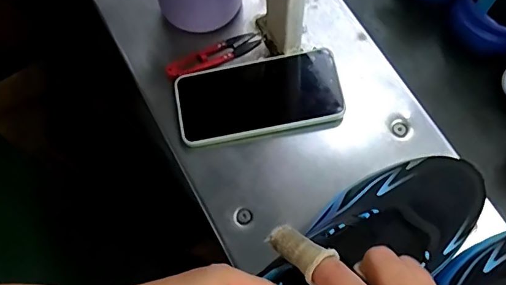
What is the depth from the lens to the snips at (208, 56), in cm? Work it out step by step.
Opposite edges: (167, 75), (262, 36)
Real span across the view: about 10.6 cm
Apparent span = sqrt((262 - 167)^2 + (75 - 36)^2) = 103 px
Focal length: about 440 px
Distance from the camera = focal length * real span / apparent span = 440 * 10.6 / 103 = 45.3 cm
